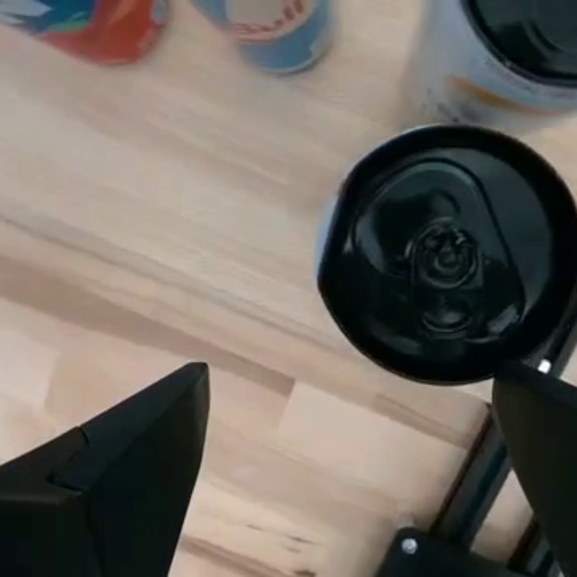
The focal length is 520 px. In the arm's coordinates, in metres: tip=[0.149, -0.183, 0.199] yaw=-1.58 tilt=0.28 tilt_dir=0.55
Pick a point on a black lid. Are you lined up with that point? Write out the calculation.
Black lid: pixel (571, 40)
Where the gripper would land: (379, 280)
Gap right in the picture ≈ 0.040 m
Gap up in the picture ≈ 0.068 m
Picture right, in the arm's axes = (cos(yaw), sin(yaw)) = (cos(-1.58), sin(-1.58)) = (-0.009, -1.000)
Picture up, in the arm's axes = (-sin(yaw), cos(yaw)) = (1.000, -0.009)
Move = gap right · picture right + gap up · picture up = 0.040 · (-0.009, -1.000) + 0.068 · (1.000, -0.009) = (0.068, -0.041) m
New position = tip + move = (0.149, -0.183) + (0.068, -0.041) = (0.217, -0.224) m
Distance to move = √(0.068² + (-0.041)²) = 0.079 m
Lined up (within 0.02 m)? 0.079 ≥ 0.02, so no
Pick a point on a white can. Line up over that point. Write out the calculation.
White can: pixel (464, 82)
Where the gripper would land: (379, 280)
Gap right in the picture ≈ 0.022 m
Gap up in the picture ≈ 0.066 m
Picture right, in the arm's axes = (cos(yaw), sin(yaw)) = (cos(-1.58), sin(-1.58)) = (-0.009, -1.000)
Picture up, in the arm's axes = (-sin(yaw), cos(yaw)) = (1.000, -0.009)
Move = gap right · picture right + gap up · picture up = 0.022 · (-0.009, -1.000) + 0.066 · (1.000, -0.009) = (0.066, -0.023) m
New position = tip + move = (0.149, -0.183) + (0.066, -0.023) = (0.215, -0.206) m
Distance to move = √(0.066² + (-0.023)²) = 0.070 m
Lined up to begin with (within 0.02 m)? 0.070 ≥ 0.02, so no
